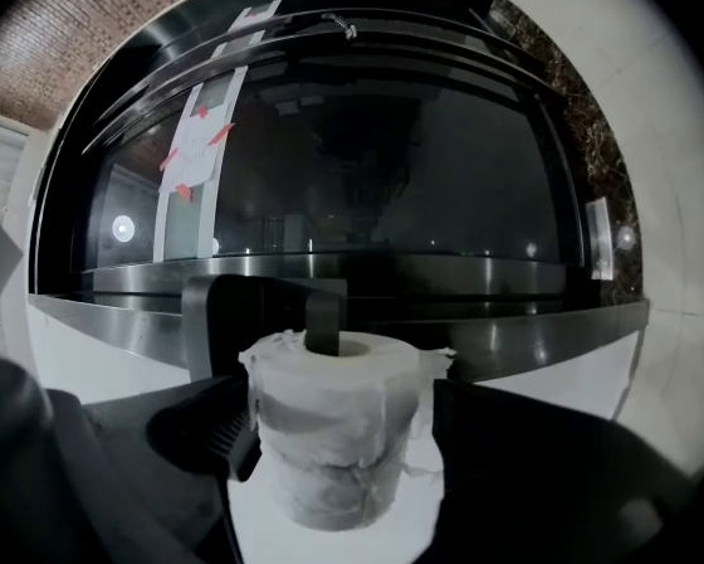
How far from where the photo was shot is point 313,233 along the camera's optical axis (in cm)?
40.7

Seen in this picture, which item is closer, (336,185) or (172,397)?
(172,397)

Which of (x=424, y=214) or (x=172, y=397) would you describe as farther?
(x=424, y=214)

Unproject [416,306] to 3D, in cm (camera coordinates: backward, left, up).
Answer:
(-40.2, -14.1, -5.2)

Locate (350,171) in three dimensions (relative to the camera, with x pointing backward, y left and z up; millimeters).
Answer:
(-406, 1, 254)

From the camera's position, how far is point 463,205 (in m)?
0.406

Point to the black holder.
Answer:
[260,305]

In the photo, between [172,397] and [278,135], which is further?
[278,135]

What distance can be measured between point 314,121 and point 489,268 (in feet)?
1.858

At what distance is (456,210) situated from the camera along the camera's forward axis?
40.6cm

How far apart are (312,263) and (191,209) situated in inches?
15.41

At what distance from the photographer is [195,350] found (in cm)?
8.8

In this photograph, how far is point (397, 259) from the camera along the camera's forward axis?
401 millimetres

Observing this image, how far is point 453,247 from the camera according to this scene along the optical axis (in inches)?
16.03

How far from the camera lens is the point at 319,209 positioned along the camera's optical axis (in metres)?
0.407

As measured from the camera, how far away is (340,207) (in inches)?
16.01

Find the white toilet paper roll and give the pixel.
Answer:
(336, 451)

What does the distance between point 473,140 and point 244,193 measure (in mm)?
617

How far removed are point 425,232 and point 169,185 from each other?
2.447 ft
